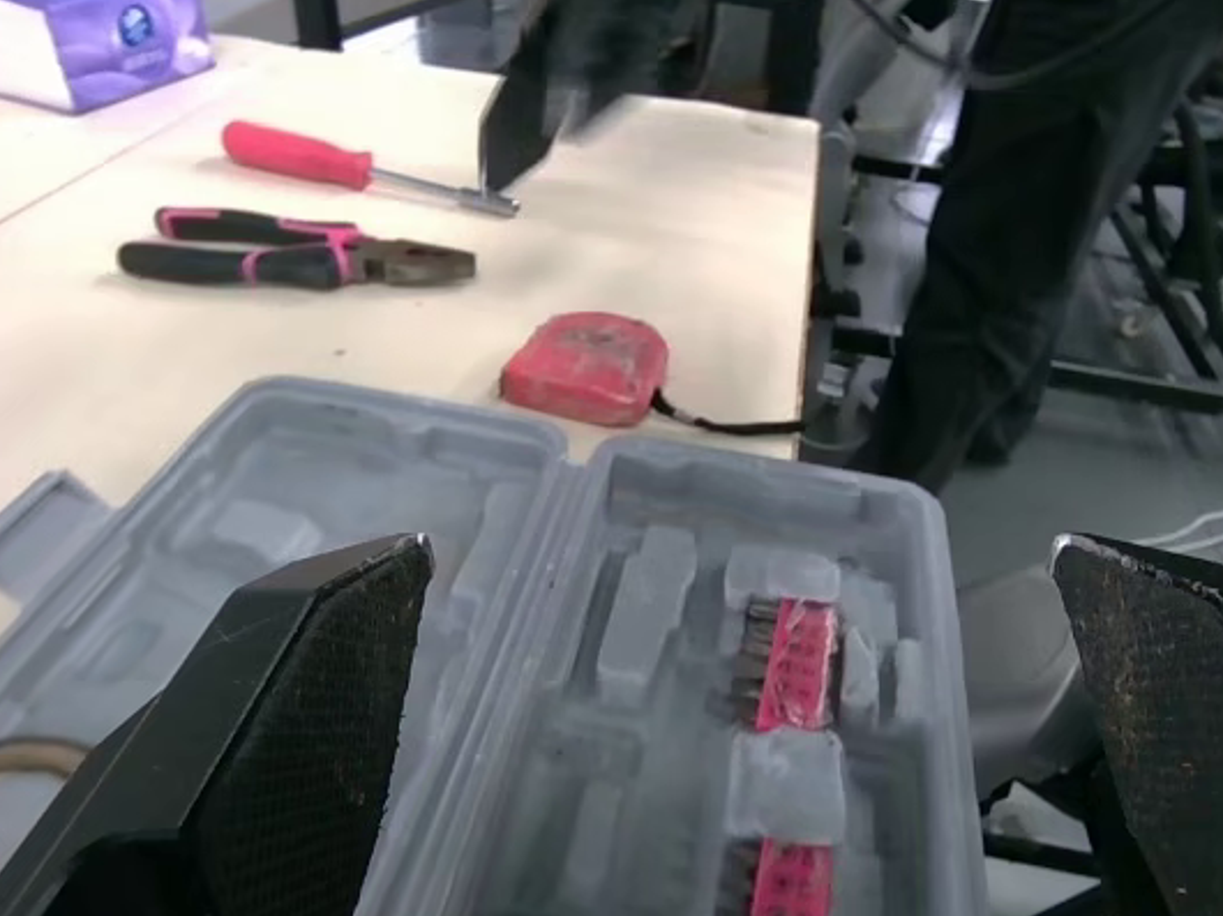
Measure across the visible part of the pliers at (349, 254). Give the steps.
Actual size ≈ 15.1 cm
Opposite edges: (128, 242), (474, 262)
Size in the image = √((474 − 128)² + (262 − 242)²) = 347 px
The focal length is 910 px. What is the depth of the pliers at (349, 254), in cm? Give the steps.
Distance = focal length × actual size / size in the image = 910 × 15.1 / 347 = 39.6 cm
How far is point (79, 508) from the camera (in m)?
0.259
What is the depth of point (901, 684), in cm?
25.7
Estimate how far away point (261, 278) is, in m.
0.405
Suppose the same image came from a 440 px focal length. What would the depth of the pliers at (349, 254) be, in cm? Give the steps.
Distance = focal length × actual size / size in the image = 440 × 15.1 / 347 = 19.1 cm
